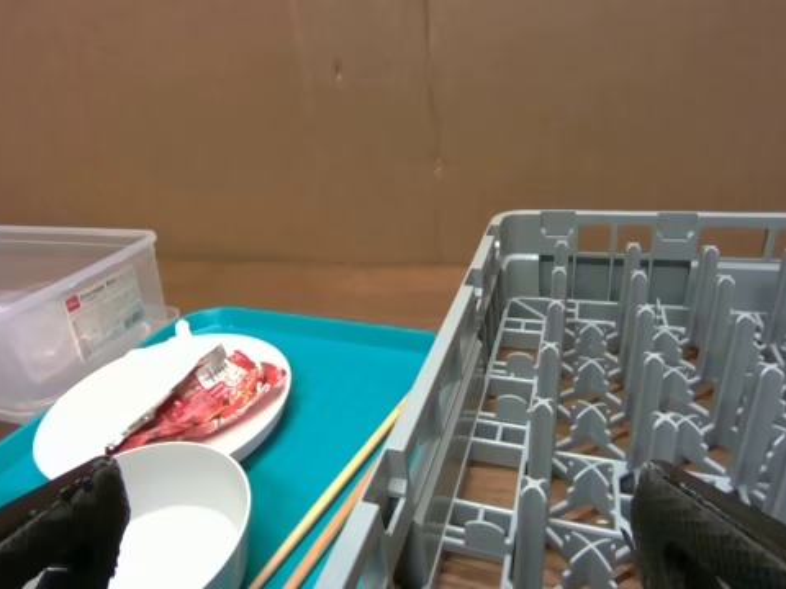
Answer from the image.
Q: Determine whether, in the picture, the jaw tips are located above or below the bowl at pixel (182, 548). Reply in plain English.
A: The jaw tips appear above the bowl at pixel (182, 548) in the picture.
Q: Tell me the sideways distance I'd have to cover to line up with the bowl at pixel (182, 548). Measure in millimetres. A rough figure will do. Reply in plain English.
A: 110 millimeters left or so.
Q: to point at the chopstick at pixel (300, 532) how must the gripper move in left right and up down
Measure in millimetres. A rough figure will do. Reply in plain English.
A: 44 millimeters left and 177 millimeters down, then it's aligned.
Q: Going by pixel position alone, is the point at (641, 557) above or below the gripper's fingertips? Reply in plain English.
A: The point at (641, 557) appears below the gripper's fingertips in the photo.
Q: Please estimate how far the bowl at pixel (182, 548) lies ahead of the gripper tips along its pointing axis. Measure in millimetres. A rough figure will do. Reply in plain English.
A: 138 millimeters along the approach axis.
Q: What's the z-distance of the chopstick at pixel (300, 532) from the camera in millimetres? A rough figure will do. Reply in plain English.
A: Maybe 299 millimeters.
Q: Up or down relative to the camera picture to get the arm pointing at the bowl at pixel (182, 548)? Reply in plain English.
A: Down, toward the bowl at pixel (182, 548).
